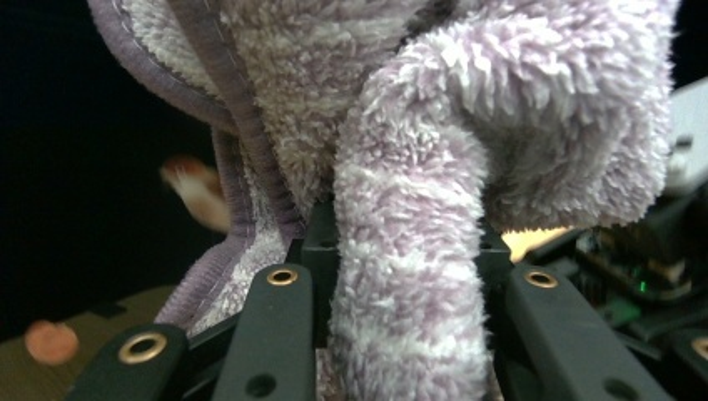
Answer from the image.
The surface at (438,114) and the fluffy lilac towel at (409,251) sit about twenty-eight millimetres from each other.
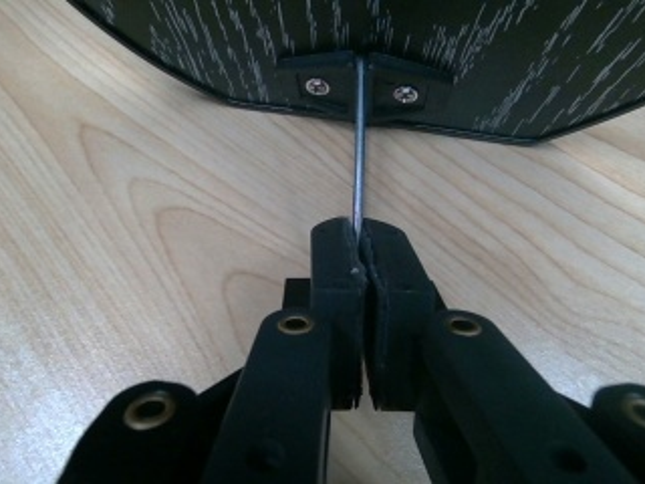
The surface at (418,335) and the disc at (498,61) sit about sixty millimetres from each other.
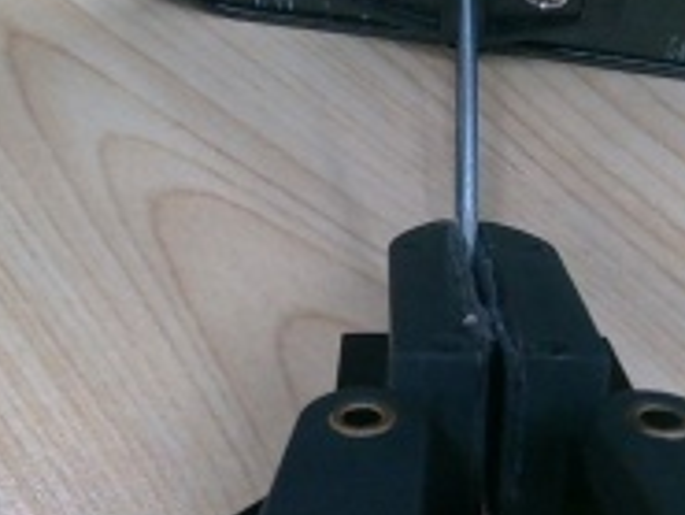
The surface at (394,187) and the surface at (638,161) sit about forty millimetres from each other.
